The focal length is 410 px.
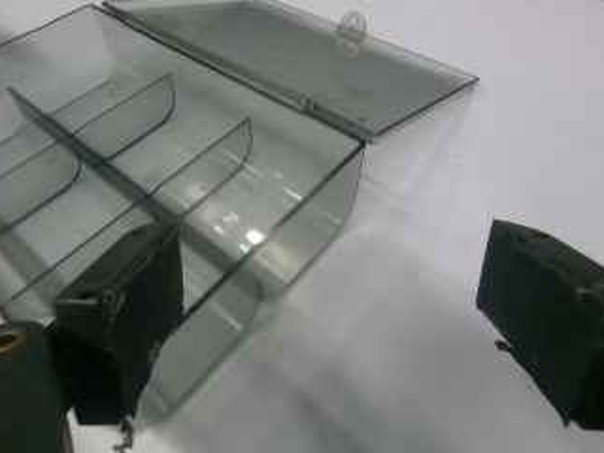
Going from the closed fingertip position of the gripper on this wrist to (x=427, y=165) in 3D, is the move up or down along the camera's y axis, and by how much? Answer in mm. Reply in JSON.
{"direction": "up", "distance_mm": 39}

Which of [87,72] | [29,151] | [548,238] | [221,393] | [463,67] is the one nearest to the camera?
[548,238]

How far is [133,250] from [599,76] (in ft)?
0.932

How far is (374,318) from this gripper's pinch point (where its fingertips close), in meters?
0.058

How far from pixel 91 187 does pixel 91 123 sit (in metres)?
0.031

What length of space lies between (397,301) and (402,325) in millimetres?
10

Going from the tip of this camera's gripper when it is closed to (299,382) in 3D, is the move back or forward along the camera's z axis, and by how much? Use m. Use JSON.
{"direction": "forward", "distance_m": 0.032}

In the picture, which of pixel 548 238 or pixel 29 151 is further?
pixel 29 151

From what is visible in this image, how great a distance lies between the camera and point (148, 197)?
184 mm

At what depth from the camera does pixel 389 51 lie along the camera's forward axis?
0.871 ft

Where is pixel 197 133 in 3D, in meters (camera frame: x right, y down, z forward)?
(-0.057, -0.050, 0.219)

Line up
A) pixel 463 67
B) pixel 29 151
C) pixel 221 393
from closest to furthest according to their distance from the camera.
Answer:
pixel 221 393, pixel 29 151, pixel 463 67

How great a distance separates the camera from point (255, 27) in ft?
0.939

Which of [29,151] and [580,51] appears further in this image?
[580,51]

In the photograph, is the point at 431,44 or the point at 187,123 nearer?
the point at 187,123

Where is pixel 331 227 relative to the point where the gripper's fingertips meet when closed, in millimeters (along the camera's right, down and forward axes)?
(7, -8, 57)

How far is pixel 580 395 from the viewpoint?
70 millimetres

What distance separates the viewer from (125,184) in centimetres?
19.8

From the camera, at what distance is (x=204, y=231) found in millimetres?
181

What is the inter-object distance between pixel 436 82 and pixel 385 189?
0.094m

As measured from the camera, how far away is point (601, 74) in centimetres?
24.9

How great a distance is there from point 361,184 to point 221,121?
0.085m

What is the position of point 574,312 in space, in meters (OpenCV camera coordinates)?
(0.047, 0.015, 0.071)

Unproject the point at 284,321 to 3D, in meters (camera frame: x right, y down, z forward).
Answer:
(-0.007, 0.037, 0.158)

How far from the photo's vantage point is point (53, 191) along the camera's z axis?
192mm

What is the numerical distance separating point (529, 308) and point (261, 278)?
8.2 cm

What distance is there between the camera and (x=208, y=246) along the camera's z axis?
0.176 m
